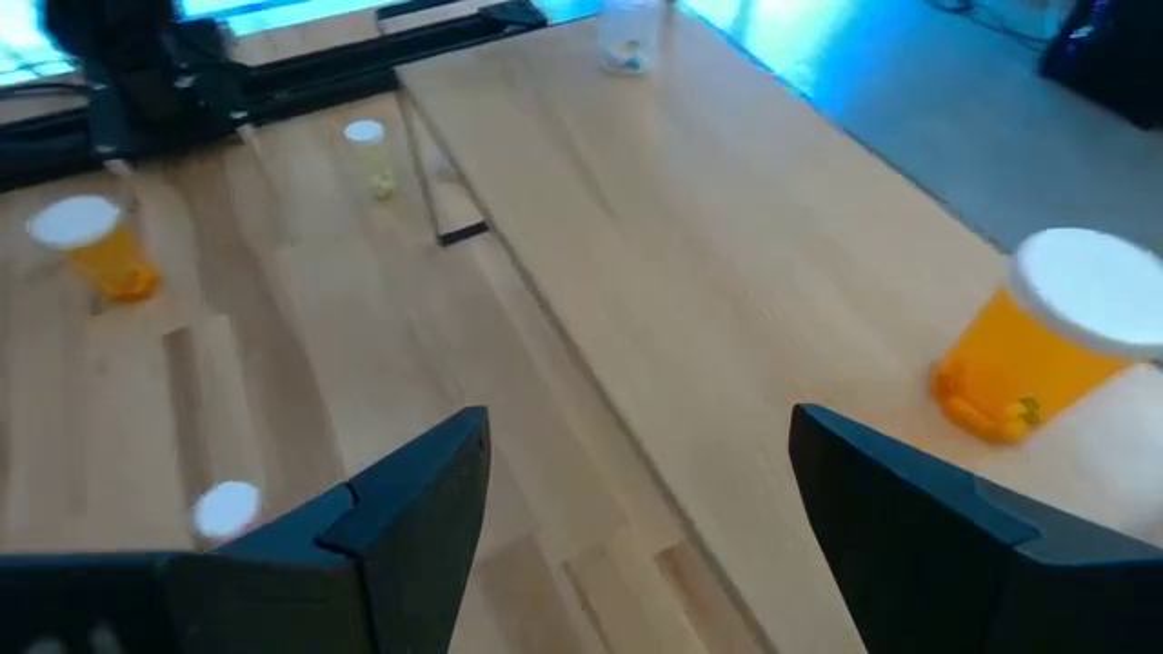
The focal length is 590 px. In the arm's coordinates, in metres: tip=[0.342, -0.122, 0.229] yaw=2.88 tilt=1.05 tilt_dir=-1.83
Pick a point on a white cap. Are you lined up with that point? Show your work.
White cap: pixel (1094, 291)
Where the gripper would land if lowered straight down: below the image
Offset right in the image ≈ 0.132 m
Offset up in the image ≈ 0.058 m
Image right, in the arm's axes = (cos(yaw), sin(yaw)) = (cos(2.88), sin(2.88)) = (-0.966, 0.259)
Image up, in the arm's axes = (-sin(yaw), cos(yaw)) = (-0.259, -0.966)
Move = offset right × image right + offset up × image up = 0.132 × (-0.966, 0.259) + 0.058 × (-0.259, -0.966) = (-0.143, -0.022) m
Goal = tip + move = (0.342, -0.122) + (-0.143, -0.022) = (0.199, -0.144) m
Distance to move = √((-0.143)² + (-0.022)²) = 0.145 m
Lined up (within 0.02 m)? 0.145 ≥ 0.02, so no
